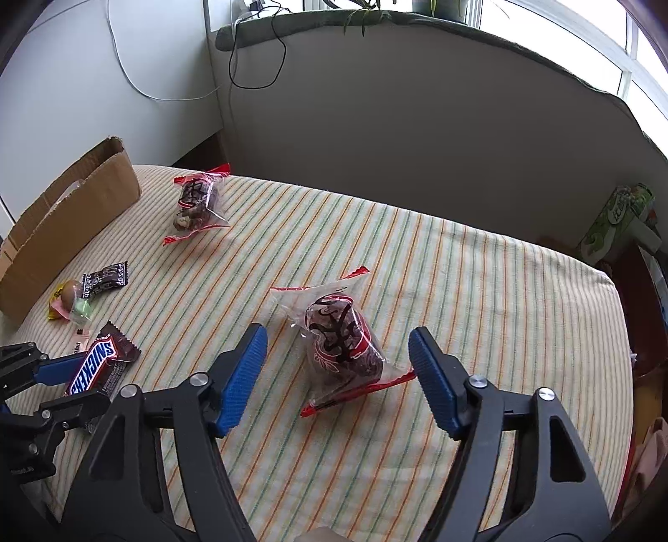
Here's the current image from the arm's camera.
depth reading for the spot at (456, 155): 48.8 cm.
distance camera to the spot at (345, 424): 10.8 cm.
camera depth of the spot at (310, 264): 16.9 cm.
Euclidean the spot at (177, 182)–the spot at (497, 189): 61.8 cm.
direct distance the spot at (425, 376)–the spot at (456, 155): 54.0 cm.
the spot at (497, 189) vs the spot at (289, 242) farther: The spot at (497, 189).
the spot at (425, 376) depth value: 9.0 cm.
